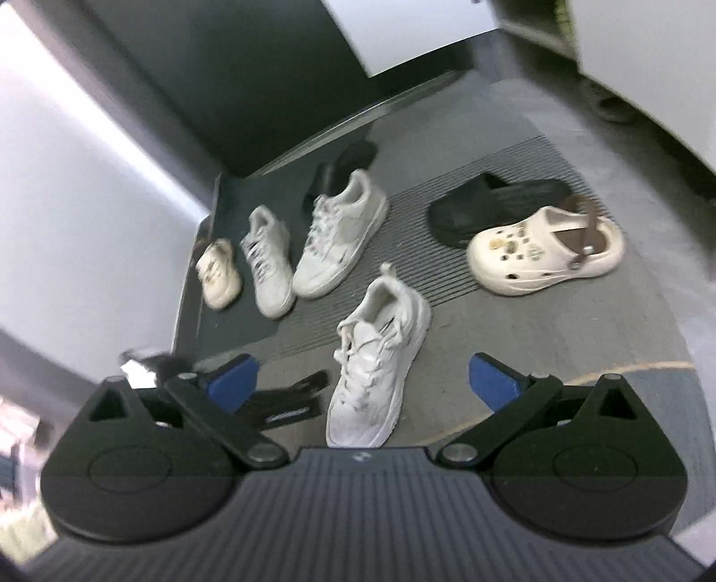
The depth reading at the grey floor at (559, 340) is 431 millimetres.
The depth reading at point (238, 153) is 1064 millimetres.
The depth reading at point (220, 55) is 774 millimetres.
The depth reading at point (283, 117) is 992 millimetres.
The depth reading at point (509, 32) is 654 millimetres.
